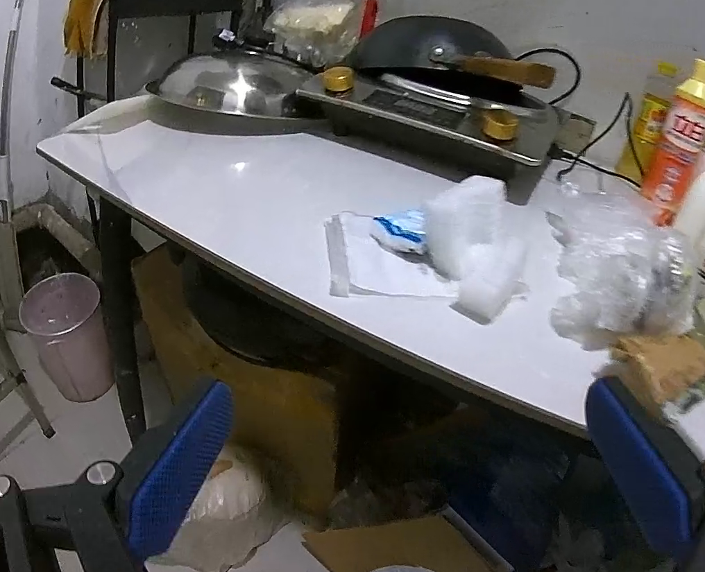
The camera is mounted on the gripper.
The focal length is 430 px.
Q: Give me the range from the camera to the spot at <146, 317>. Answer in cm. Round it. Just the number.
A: 71
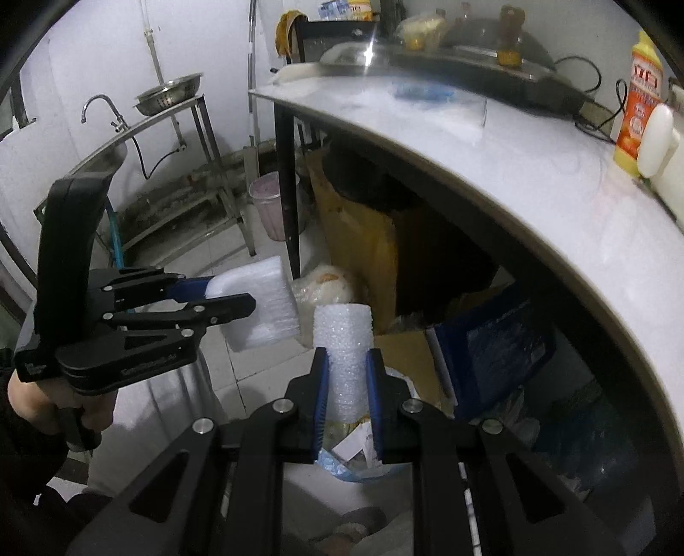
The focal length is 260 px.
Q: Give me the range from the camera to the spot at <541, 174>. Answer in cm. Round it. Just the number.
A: 13
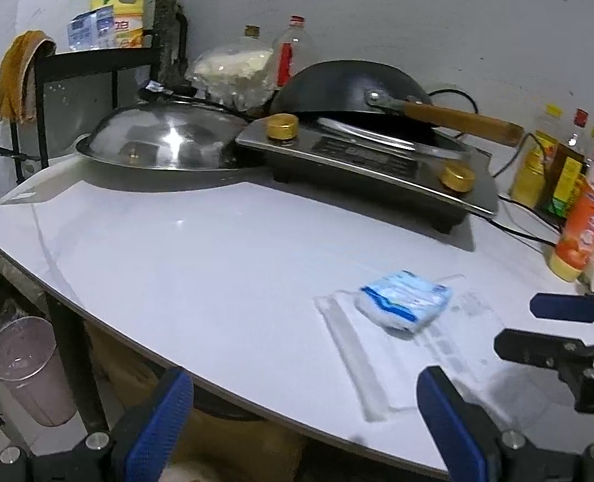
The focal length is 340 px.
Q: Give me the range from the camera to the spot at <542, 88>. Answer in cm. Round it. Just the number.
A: 55
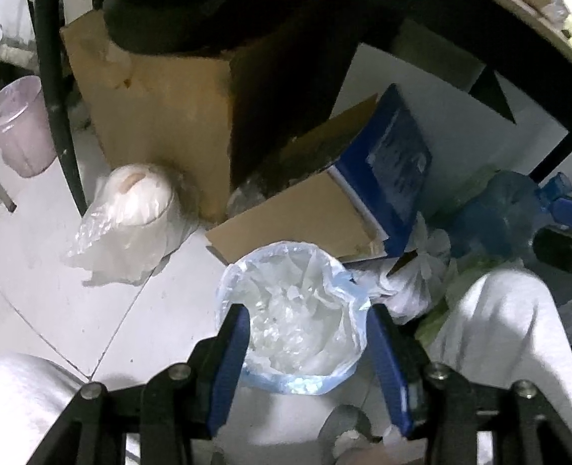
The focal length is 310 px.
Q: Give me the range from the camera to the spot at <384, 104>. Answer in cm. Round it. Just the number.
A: 46
